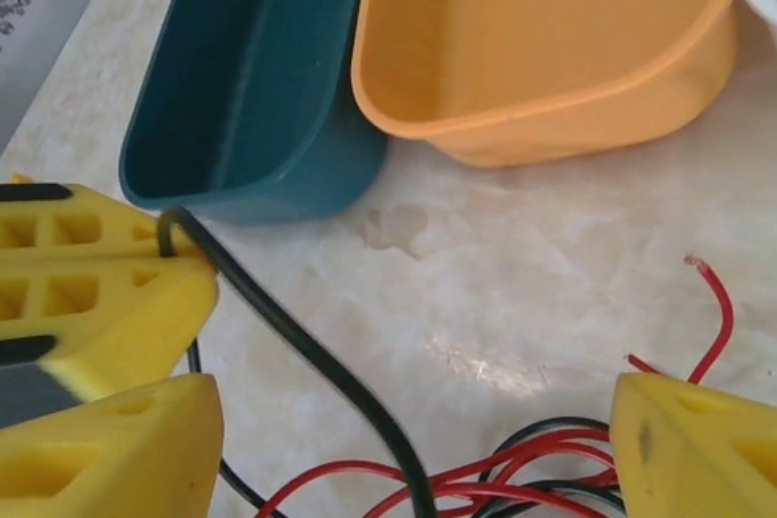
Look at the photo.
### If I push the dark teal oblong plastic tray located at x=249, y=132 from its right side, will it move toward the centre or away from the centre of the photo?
away from the centre

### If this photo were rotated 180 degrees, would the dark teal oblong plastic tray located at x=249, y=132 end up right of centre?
yes

